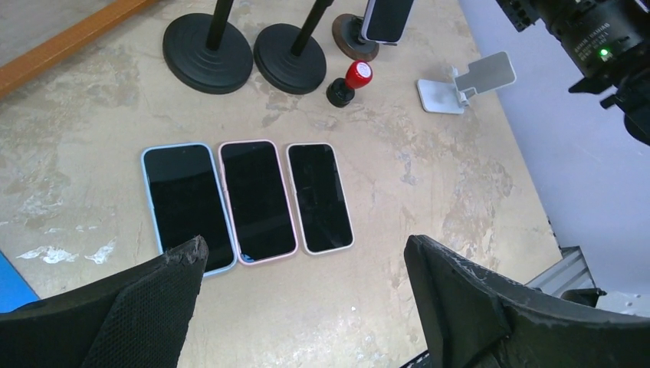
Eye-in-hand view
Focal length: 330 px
### L/R offset to the pink-cased phone near <244, 262> from the tips?
(A) 89 mm right
(B) 89 mm left
(B)

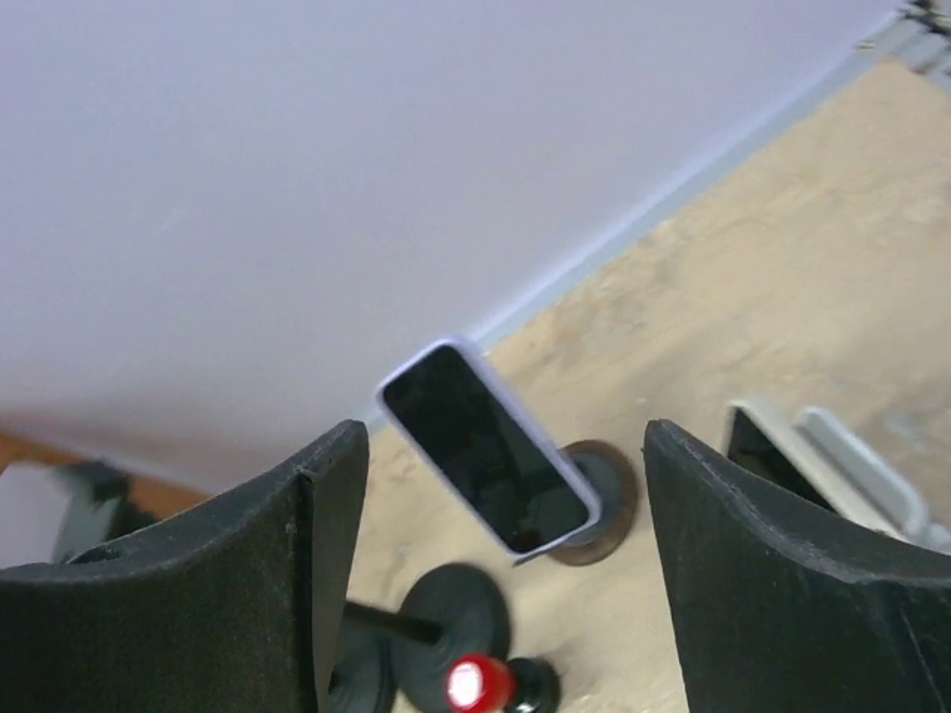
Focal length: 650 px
### L/R offset to the phone near <446, 400> from the tips?
(A) 38 mm left
(B) 38 mm right
(A)

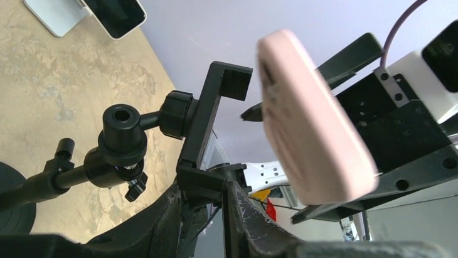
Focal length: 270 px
### L/R offset to the pink-cased phone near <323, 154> from the tips?
(A) 43 mm right
(B) 43 mm left
(A)

